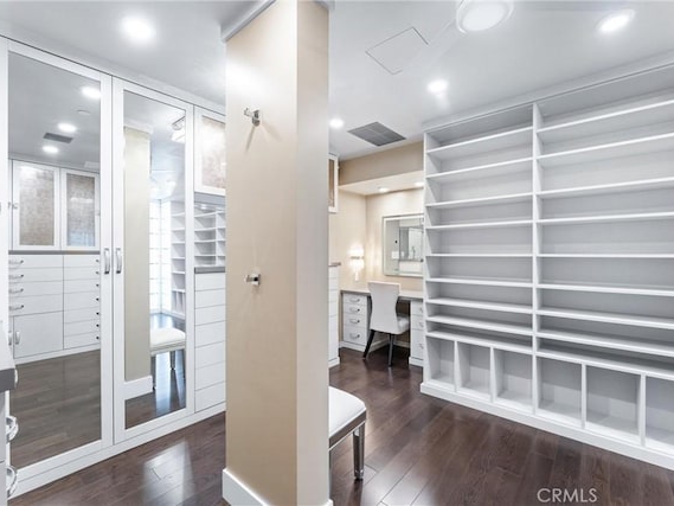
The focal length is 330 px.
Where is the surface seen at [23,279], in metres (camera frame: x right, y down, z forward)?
(-1.79, 0.15, 1.91)

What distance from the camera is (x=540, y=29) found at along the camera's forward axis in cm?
181

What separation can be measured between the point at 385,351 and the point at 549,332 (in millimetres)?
2279

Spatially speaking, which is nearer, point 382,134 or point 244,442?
point 244,442

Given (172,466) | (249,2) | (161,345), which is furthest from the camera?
(161,345)

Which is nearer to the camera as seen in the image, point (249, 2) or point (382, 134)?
point (249, 2)

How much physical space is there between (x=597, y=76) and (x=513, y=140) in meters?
0.70

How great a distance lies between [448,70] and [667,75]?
142 centimetres

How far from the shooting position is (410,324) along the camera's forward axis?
3941 mm

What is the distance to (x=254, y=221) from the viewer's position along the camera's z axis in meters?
1.66

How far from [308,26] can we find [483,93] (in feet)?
5.66

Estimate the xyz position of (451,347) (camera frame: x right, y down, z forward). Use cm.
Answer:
(116, 95, 325)

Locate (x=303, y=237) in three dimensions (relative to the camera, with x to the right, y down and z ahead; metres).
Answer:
(-0.14, -0.07, 1.44)

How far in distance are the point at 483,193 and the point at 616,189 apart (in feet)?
3.39

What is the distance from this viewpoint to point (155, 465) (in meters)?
2.05

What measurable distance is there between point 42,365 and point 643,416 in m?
3.77

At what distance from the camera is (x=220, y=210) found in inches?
108

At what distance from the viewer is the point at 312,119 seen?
1.47 meters

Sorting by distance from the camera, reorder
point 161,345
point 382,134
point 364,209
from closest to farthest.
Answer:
point 161,345 → point 382,134 → point 364,209

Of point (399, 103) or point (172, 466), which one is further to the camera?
point (399, 103)

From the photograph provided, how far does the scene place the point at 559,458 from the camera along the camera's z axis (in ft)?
6.91

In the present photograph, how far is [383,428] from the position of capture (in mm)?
2485

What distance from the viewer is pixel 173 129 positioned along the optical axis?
2.50 meters
